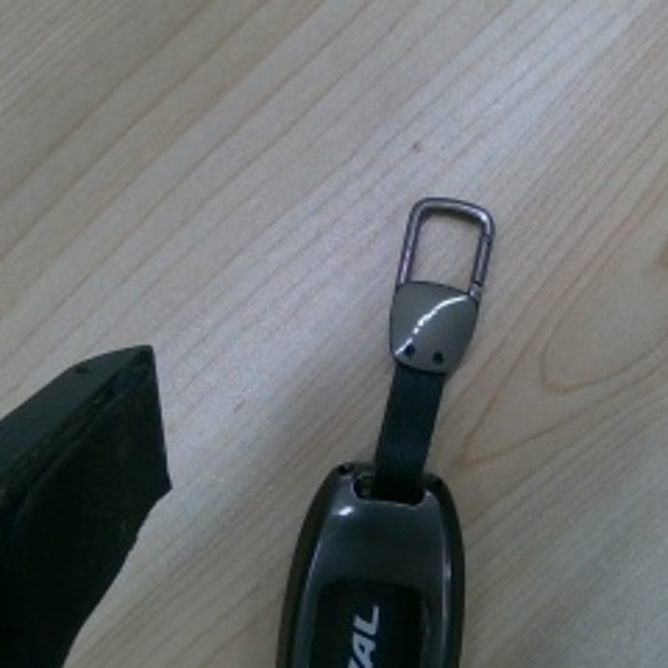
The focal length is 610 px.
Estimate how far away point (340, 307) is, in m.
0.154
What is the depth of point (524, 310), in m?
0.152
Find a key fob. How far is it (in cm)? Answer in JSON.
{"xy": [374, 591], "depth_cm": 13.7}
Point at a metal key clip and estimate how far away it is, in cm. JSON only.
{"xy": [435, 310], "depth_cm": 14.4}
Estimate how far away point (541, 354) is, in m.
0.151
